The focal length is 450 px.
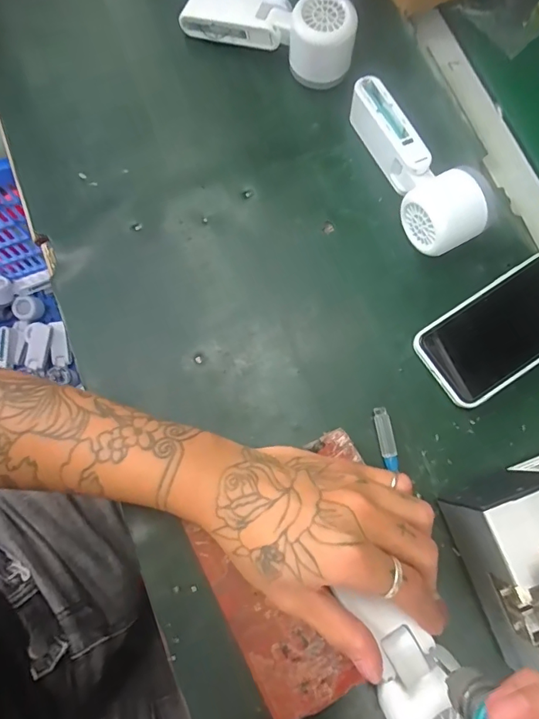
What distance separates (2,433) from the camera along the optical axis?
28.2 cm

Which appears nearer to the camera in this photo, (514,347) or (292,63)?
(514,347)

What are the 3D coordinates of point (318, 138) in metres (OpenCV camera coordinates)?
(0.045, -0.205, 0.413)

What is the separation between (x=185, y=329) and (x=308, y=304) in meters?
0.108

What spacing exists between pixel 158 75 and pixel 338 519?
0.447 metres

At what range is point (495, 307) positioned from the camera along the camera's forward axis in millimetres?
374

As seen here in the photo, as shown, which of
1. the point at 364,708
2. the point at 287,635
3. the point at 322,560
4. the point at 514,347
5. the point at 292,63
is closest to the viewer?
the point at 322,560

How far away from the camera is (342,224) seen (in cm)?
40.2

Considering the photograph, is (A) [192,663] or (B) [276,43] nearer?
(A) [192,663]

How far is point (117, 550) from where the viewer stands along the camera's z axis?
49.5 centimetres

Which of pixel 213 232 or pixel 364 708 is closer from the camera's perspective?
pixel 364 708

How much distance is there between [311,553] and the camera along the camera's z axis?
0.237 metres

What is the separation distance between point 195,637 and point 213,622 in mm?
16

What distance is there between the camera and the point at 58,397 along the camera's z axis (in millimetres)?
300

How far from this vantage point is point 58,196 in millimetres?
393

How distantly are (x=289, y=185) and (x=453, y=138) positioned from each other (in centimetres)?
16.1

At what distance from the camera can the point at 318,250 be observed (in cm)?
39.9

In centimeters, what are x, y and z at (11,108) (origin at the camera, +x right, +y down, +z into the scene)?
(-23.1, -22.5, 40.2)

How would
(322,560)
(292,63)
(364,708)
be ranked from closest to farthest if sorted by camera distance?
(322,560) → (364,708) → (292,63)

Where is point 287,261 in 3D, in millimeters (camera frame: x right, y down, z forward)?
(16, -87, 396)

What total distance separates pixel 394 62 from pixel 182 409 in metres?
0.390

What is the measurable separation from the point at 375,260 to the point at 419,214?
0.052 metres

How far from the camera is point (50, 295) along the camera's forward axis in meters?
1.096
